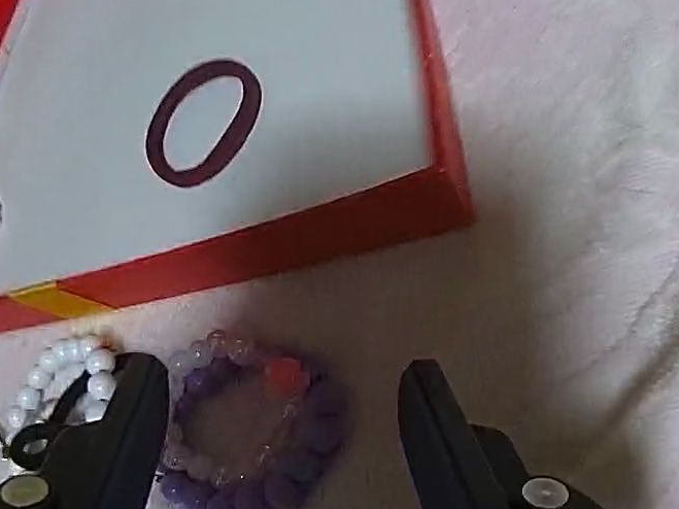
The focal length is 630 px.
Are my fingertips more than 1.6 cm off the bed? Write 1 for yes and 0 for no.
1
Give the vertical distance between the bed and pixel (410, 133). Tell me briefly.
Measured up from the bed, pixel (410, 133) is at 0 cm.
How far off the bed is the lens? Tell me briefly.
The lens's height over the bed is 15 cm.
